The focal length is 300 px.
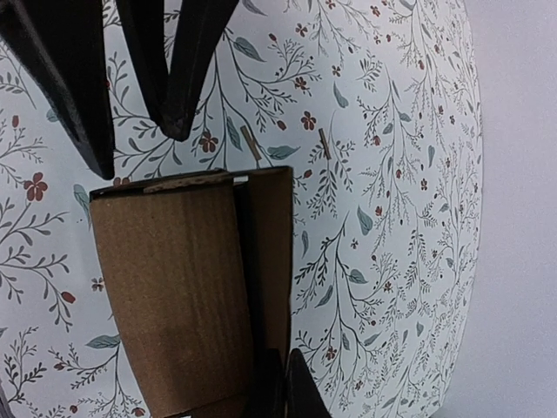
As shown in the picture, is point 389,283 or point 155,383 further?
point 389,283

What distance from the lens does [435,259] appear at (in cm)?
39.4

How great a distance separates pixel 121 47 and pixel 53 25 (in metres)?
0.175

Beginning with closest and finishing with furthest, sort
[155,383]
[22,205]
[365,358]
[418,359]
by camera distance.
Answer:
[155,383] < [22,205] < [365,358] < [418,359]

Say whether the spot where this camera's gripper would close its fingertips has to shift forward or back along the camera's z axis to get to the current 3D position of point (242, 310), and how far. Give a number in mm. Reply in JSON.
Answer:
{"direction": "forward", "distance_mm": 27}

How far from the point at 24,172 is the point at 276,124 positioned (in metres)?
0.200

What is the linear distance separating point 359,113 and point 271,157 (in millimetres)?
119

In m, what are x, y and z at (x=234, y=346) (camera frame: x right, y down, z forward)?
(-0.020, 0.061, 0.120)

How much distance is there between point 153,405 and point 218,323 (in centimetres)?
5.4

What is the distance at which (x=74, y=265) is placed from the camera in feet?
0.557

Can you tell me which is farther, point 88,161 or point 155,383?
point 155,383

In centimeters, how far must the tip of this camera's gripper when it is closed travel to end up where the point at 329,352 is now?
23.4

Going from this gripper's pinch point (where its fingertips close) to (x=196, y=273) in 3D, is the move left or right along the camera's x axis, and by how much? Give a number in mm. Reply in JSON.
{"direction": "left", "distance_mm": 34}

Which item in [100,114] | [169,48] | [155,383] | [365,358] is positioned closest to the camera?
[100,114]

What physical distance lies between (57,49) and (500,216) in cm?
61.8

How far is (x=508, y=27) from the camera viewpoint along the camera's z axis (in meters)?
0.391

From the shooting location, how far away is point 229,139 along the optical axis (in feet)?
0.735

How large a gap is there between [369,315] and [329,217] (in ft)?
0.455

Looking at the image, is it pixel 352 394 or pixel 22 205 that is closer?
pixel 22 205

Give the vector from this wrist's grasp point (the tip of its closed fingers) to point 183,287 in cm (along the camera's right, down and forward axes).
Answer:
(-3.9, -2.1, 1.7)

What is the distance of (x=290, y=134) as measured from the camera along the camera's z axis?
0.252 m

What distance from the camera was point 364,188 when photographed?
11.90 inches

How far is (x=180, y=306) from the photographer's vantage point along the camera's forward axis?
110mm

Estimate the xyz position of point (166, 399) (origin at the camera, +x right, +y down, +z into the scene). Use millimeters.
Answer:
(-52, 87, 109)

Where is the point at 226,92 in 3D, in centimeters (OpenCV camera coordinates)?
(-4.2, -9.0, 22.0)

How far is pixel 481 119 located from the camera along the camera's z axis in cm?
47.4

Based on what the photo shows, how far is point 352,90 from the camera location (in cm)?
28.8
